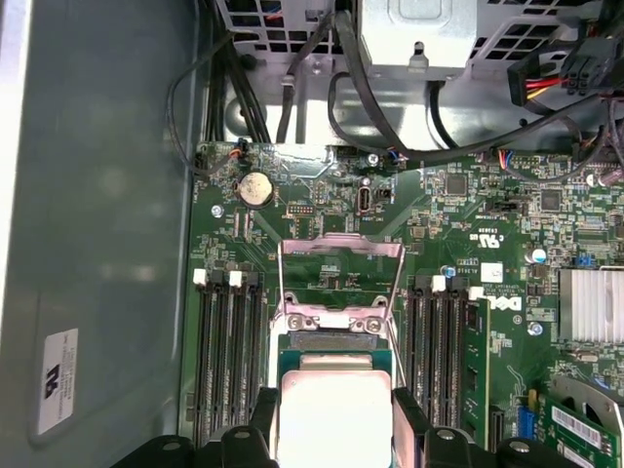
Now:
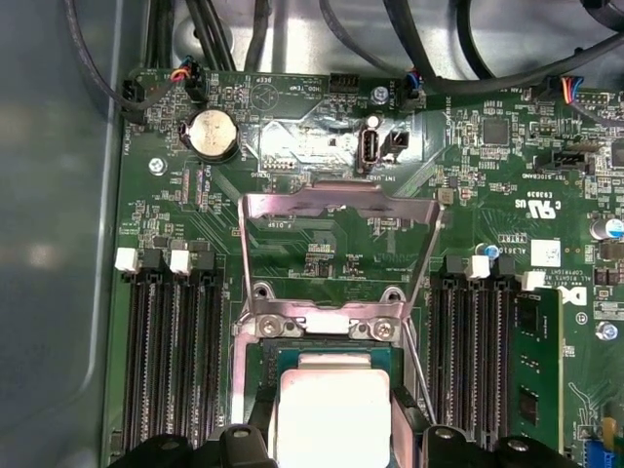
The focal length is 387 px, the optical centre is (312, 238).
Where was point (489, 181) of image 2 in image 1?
[451, 221]
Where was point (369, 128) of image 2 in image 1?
[363, 186]
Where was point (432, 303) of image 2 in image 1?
[408, 308]
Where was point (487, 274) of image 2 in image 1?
[444, 288]
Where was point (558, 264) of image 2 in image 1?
[500, 280]
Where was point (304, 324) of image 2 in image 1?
[318, 321]
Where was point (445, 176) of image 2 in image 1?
[419, 218]
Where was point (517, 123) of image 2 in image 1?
[472, 178]
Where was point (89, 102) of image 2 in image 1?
[176, 172]
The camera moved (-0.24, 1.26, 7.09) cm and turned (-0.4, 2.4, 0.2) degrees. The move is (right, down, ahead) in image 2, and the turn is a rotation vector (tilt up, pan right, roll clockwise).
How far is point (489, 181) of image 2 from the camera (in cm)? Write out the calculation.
Match in image 1: (451, 221)
Lens distortion: small
Without the rotation = (451, 221) rotated by (0.4, -2.4, -0.2) degrees = (433, 218)
Shift in x = 433 - 489 = -56 px
Pixels from centre = 433 - 312 = 121 px
Depth = (focal length * move right - pixels from centre * move ahead) / shift = (387 * (-0.24) - 121 * 7.09) / (-56) = (-92.88 - 857.89) / (-56) = -950.77 / (-56) = 17.0 cm
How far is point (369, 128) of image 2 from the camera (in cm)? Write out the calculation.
Match in image 1: (363, 186)
Lens distortion: small
Without the rotation = (363, 186) rotated by (0.4, -2.4, -0.2) degrees = (346, 183)
Shift in y = 183 - 128 = 55 px
Pixels from centre = 183 - 238 = -55 px
Depth = (focal length * move down - pixels from centre * move ahead) / shift = (387 * 1.26 - (-55) * 7.09) / 55 = (487.62 - (-389.95)) / 55 = 877.57 / 55 = 16.0 cm
